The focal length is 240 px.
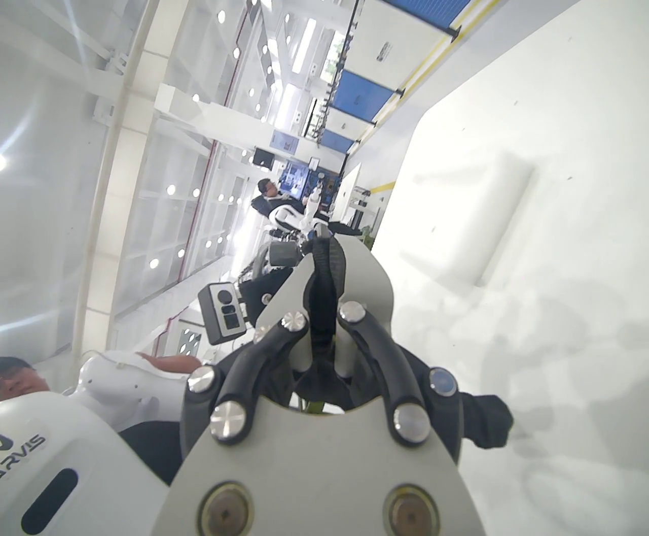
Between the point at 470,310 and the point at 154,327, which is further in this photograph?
the point at 154,327

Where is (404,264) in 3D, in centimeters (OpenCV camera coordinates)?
(16.2, 1.2, 48.9)

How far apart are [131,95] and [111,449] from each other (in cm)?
485.9

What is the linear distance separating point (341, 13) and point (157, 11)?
3658 millimetres

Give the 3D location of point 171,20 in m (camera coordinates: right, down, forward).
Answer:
(-2.284, -3.543, 3.278)

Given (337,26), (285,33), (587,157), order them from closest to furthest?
(587,157)
(337,26)
(285,33)

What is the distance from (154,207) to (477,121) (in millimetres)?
5578

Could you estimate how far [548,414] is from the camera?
18.4 cm

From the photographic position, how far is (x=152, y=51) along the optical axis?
10.880ft

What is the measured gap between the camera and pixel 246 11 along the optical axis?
4.842m

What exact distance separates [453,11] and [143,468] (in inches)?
145.84

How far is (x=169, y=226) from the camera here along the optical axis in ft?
17.165

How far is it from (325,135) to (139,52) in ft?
11.322

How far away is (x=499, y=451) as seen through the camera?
211 mm

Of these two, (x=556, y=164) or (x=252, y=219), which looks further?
(x=252, y=219)

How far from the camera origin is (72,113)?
2963 millimetres

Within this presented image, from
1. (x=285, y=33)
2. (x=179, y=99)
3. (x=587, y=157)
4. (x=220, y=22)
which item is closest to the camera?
(x=587, y=157)

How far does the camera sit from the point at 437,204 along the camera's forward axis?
0.416 metres

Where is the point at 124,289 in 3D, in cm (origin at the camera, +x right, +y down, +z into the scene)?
(-382.5, 59.9, 448.6)

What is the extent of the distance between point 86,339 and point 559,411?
5.698 m

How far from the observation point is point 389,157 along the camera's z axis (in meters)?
3.318

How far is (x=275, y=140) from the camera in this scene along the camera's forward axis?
4813mm
